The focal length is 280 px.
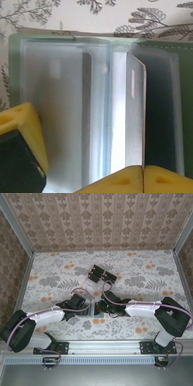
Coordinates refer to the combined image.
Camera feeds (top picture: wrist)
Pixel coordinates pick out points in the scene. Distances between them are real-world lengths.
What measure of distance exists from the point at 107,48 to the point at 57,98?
0.155 feet

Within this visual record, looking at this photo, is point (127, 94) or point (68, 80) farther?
point (68, 80)

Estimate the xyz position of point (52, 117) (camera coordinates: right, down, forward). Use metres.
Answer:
(-0.026, 0.012, 0.177)

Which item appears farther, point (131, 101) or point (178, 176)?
point (131, 101)

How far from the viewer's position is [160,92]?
11.4 cm

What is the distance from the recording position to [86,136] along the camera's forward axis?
160 mm

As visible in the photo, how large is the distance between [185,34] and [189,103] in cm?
3.0

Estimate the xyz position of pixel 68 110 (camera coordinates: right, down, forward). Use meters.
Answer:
(-0.015, 0.008, 0.167)

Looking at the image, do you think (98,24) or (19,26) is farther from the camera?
(19,26)

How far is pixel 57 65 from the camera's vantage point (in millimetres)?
169

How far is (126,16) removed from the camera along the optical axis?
0.455ft

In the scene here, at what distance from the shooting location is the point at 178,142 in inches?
4.35

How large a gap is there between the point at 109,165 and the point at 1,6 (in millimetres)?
142

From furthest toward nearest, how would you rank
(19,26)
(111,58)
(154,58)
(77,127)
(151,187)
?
(19,26), (77,127), (111,58), (154,58), (151,187)

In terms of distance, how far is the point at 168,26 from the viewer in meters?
0.12

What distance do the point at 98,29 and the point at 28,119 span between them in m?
0.06

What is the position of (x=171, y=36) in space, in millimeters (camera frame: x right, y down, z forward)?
(34, -27, 123)

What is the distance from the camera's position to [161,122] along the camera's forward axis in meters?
0.11

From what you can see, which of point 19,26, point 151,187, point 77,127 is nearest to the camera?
point 151,187

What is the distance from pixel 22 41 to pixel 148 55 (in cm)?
10.7

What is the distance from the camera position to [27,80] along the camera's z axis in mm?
193

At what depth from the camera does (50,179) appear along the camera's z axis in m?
0.19

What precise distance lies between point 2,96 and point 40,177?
95 millimetres
